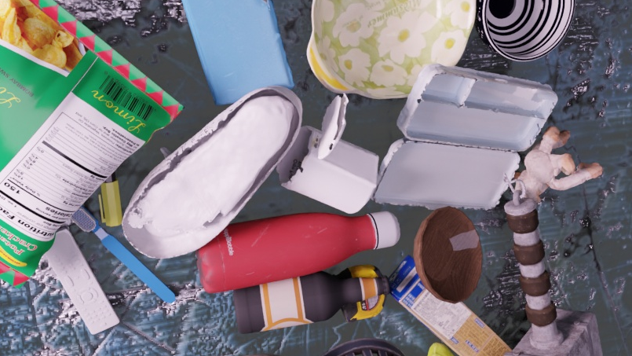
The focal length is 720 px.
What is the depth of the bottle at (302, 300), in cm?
84.9
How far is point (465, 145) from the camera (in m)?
0.842
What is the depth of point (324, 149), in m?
0.748
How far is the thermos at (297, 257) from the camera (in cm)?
83.3
